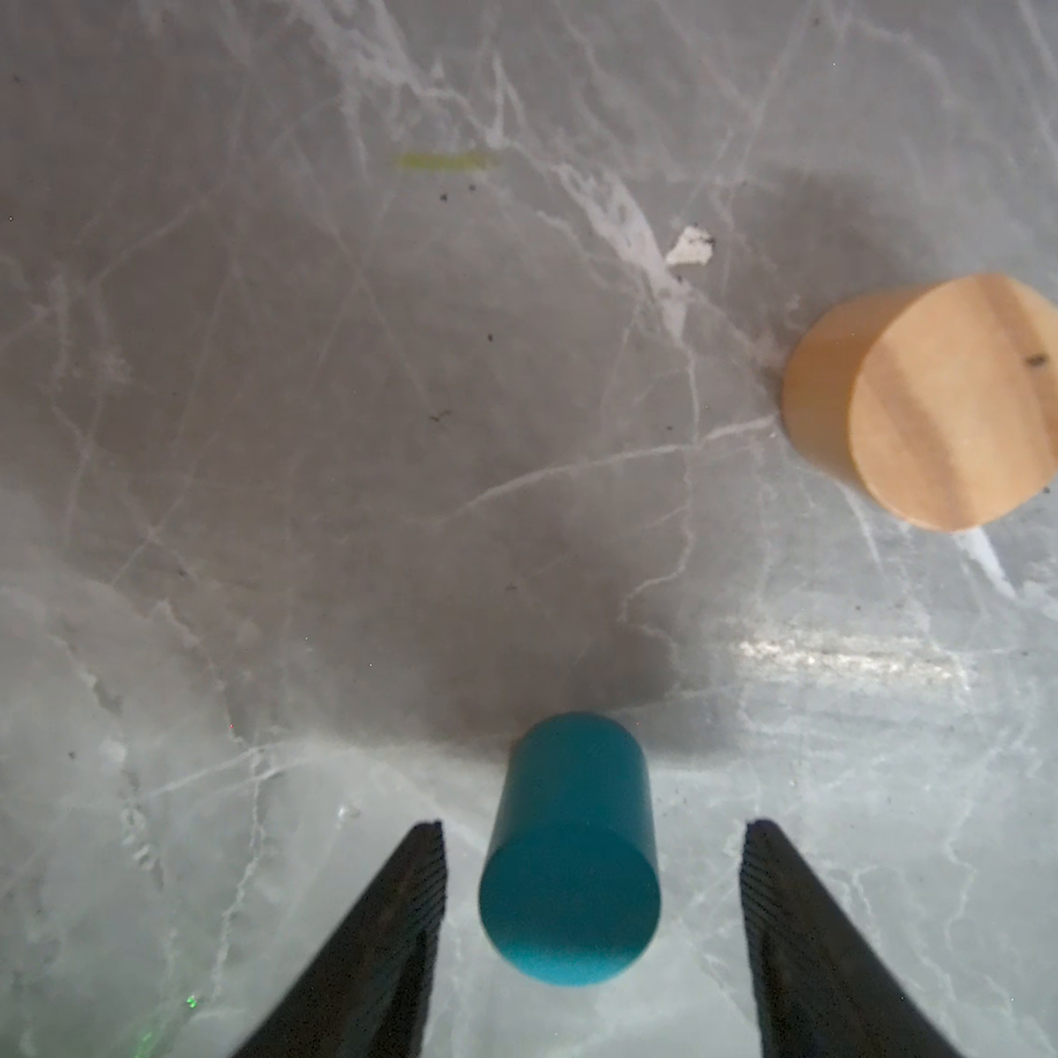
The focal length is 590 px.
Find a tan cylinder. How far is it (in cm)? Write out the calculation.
Pixel: (936, 380)
Edge pixels: (915, 287), (958, 529)
Size in the image = √((958 − 915)² + (529 − 287)²) = 246 px
Physical size ≈ 3.0 cm
Distance = focal length × physical size / size in the image = 590 × 3.0 / 246 = 7.2 cm
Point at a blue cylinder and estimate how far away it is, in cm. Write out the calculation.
Pixel: (572, 901)
Edge pixels: (489, 849), (654, 849)
Size in the image = 654 − 489 = 165 px
Physical size ≈ 2.7 cm
Distance = focal length × physical size / size in the image = 590 × 2.7 / 165 = 9.7 cm
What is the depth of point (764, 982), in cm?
8.5
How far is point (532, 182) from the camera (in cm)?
9.9
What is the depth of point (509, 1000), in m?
0.140
